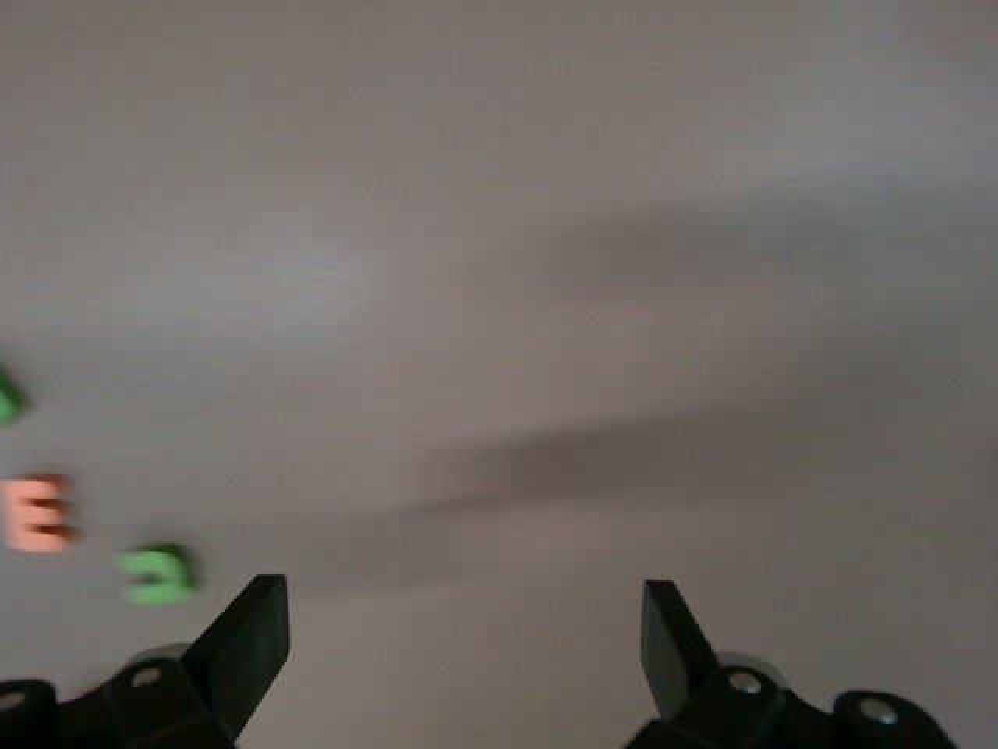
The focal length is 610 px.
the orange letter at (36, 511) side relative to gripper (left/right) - left
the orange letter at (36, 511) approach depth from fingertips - 88 millimeters
